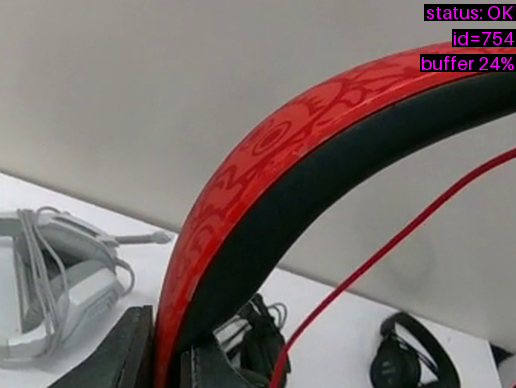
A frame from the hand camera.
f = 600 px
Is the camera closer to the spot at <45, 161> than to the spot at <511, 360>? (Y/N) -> Y
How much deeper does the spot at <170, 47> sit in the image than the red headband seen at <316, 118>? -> The spot at <170, 47> sits deeper in the scene than the red headband seen at <316, 118>, by 543 mm.
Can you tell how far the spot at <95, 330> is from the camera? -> From the viewpoint of this photo, the spot at <95, 330> is 692 mm away.
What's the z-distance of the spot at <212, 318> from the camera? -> From the lens, the spot at <212, 318> is about 114 mm away.
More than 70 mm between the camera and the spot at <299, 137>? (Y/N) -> Y
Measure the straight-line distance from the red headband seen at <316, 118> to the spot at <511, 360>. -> The real-world distance between the red headband seen at <316, 118> and the spot at <511, 360> is approximately 1081 mm.
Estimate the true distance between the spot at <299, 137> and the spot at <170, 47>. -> The distance of the spot at <299, 137> from the spot at <170, 47> is about 572 mm.
